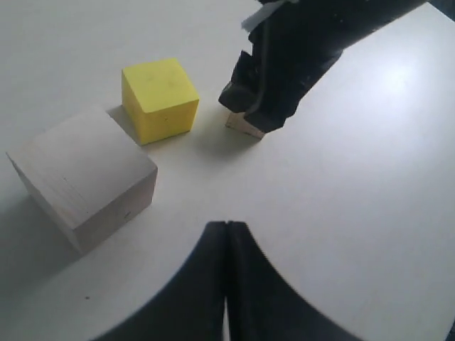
If you kept only the pixel columns with index above width / 2, would the yellow cube @ (158, 97) still be visible? no
Between saying the large pale wooden cube @ (86, 175) is on the photo's right and saying it is on the photo's left, which is the mistake, the first or the second? the first
If this photo were flipped vertically, top to bottom, would the large pale wooden cube @ (86, 175) be on the right or left side of the yellow cube @ (158, 97)? left
Plotting raw top-origin pixel (x, y) centers on a standard y-up chart, which point sits nearer the chart's top, the large pale wooden cube @ (86, 175) or the yellow cube @ (158, 97)? the large pale wooden cube
